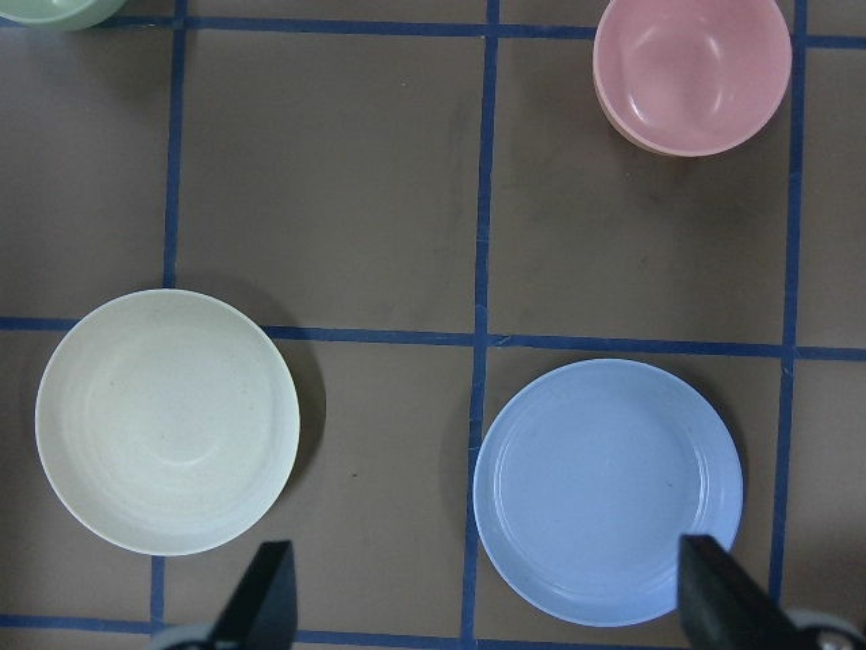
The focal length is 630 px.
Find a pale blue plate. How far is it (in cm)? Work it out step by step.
Pixel: (609, 490)
Edges: (514, 591), (695, 390)
Span in pixels = √((695 - 514)² + (591 - 390)²) = 270 px
True span ≈ 20.3 cm
Depth = focal length · true span / span in pixels = 630 · 20.3 / 270 = 47.4 cm
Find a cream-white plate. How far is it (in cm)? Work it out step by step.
Pixel: (165, 421)
Edges: (167, 289), (167, 555)
Span in pixels = 555 - 289 = 266 px
True span ≈ 20.2 cm
Depth = focal length · true span / span in pixels = 630 · 20.2 / 266 = 47.8 cm
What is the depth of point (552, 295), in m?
0.494
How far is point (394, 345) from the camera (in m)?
0.495
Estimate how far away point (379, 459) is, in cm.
49.6
